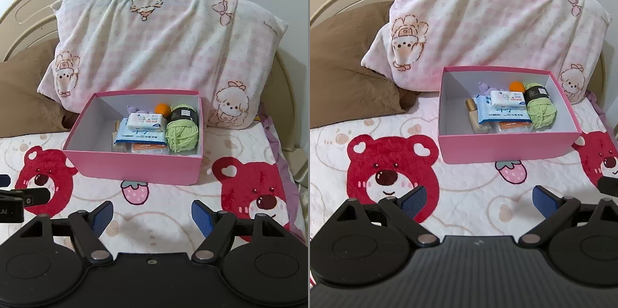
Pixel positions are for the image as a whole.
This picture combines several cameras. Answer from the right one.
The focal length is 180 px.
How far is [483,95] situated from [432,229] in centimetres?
31.1

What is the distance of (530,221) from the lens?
0.311 m

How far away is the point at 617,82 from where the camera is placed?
2.027 feet

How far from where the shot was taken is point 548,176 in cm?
36.1

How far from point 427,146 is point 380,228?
337 millimetres

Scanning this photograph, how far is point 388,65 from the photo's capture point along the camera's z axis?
0.360m

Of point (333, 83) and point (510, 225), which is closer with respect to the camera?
point (510, 225)

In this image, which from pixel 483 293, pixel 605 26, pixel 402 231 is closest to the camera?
pixel 483 293

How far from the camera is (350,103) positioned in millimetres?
386

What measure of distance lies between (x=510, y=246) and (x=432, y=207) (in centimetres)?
29.0

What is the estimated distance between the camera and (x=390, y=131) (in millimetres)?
410

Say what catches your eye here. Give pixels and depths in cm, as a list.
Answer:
- blue wipes pack [500, 113]: 38.4 cm
- bear-print bedspread [476, 189]: 35.1 cm

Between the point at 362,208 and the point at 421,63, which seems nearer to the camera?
the point at 362,208

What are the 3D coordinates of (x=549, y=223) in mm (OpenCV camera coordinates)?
(37, 31, 68)

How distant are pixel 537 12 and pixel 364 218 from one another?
0.485 m

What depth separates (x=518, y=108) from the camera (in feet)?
1.277

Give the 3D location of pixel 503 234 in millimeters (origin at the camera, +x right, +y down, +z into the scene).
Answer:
(71, 151, 303)

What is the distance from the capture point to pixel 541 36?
0.344 m
